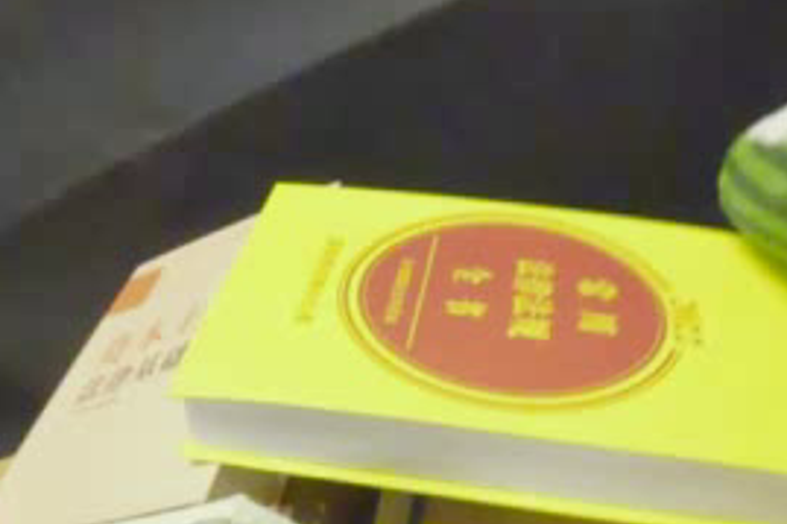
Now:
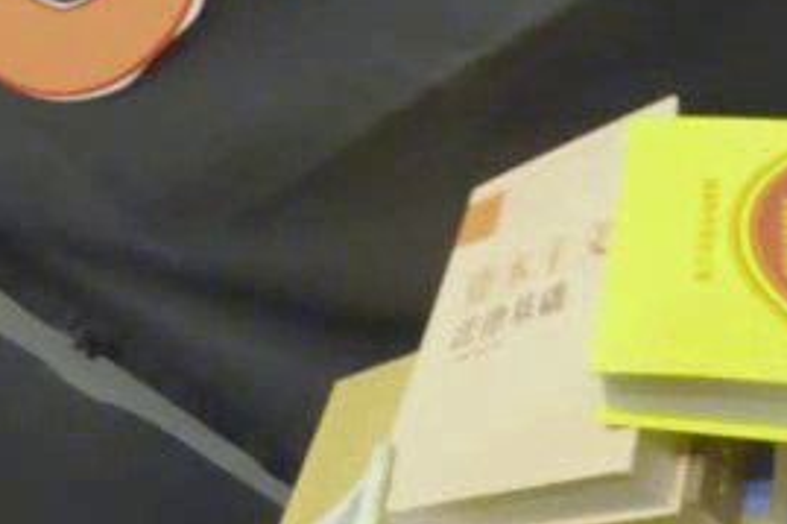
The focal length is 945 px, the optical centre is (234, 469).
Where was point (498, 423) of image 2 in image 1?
[100, 469]
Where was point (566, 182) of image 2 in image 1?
[217, 256]
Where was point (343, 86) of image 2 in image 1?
[32, 152]
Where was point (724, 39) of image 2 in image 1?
[406, 135]
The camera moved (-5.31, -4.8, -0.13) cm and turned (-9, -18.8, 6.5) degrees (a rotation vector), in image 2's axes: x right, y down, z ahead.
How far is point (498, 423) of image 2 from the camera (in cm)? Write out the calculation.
In image 1: (100, 469)
Lens distortion: too large to triangulate
Depth ≈ 44.3 cm
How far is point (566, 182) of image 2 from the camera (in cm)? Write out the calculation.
In image 1: (217, 256)
Lens distortion: too large to triangulate
Depth ≈ 51.3 cm
